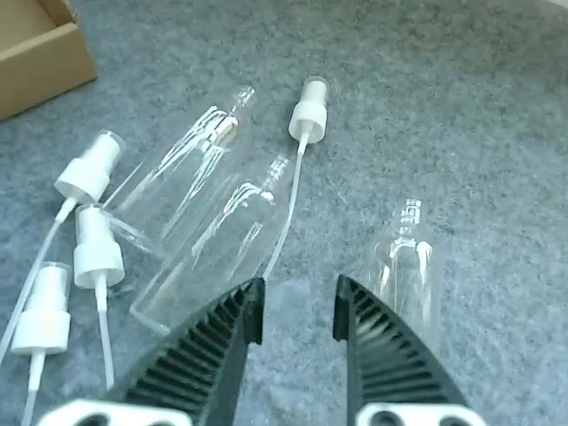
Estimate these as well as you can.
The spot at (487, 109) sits 29.2cm from the camera.
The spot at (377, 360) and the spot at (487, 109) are 26.0cm apart.
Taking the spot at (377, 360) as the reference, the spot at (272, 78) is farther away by 18.8cm.
